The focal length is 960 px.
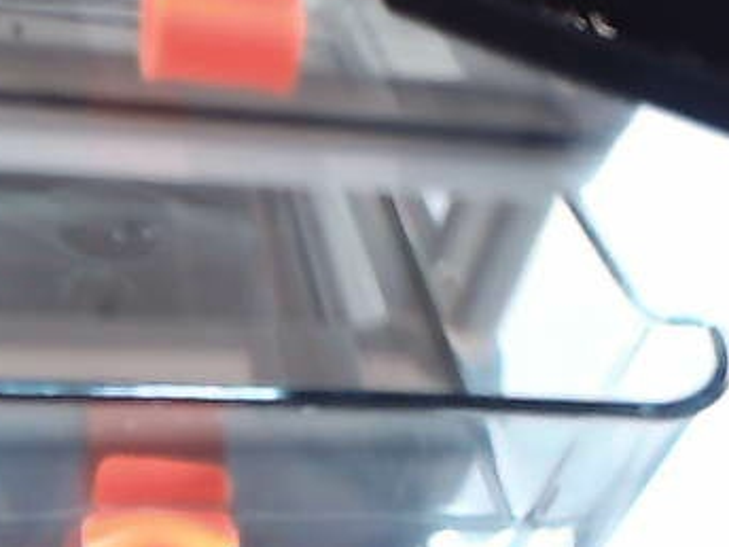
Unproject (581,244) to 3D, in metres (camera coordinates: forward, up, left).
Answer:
(0.317, 0.010, -0.069)

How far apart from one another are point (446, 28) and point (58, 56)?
1.74 inches

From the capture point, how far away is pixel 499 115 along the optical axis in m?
0.130

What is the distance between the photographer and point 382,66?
0.396 feet

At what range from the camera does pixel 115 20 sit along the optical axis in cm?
10.5

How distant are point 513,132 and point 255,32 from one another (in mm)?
49

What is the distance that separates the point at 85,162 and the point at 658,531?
0.168m

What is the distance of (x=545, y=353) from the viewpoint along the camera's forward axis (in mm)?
269

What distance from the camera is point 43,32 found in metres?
0.104

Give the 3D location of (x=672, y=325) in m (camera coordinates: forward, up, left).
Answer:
(0.286, -0.014, -0.086)

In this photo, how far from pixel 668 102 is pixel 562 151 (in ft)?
0.144

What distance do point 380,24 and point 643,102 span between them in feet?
0.120

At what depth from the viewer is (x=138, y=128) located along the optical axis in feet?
0.373

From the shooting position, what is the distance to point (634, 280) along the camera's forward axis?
29.7 centimetres

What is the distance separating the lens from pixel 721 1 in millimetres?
90

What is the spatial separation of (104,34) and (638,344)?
21.1 centimetres

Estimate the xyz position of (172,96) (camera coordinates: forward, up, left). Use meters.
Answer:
(0.113, 0.021, 0.023)

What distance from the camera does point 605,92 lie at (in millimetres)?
94
